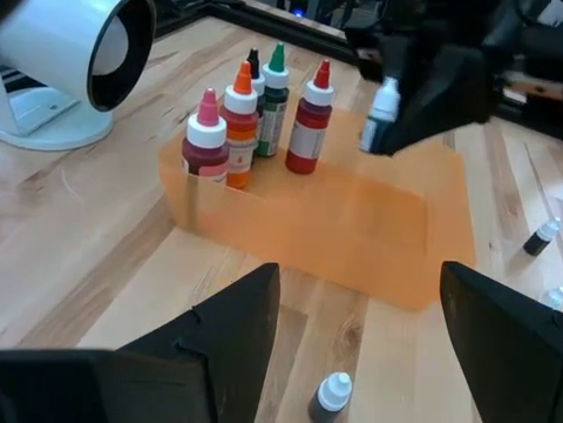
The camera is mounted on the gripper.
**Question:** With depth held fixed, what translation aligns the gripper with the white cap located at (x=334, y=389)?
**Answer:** left 7 mm and down 109 mm

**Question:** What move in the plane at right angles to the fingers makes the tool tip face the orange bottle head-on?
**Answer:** left 86 mm and up 27 mm

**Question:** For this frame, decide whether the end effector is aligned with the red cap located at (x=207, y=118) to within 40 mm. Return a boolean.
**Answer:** false

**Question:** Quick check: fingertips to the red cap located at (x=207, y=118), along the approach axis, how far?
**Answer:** 174 mm

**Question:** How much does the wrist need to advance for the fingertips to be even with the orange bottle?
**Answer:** 230 mm

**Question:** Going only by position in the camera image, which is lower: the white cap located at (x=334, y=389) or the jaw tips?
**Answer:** the white cap located at (x=334, y=389)

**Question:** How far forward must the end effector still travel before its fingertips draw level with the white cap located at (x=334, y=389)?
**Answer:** 71 mm

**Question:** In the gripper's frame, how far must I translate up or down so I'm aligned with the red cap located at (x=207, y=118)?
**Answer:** up 29 mm

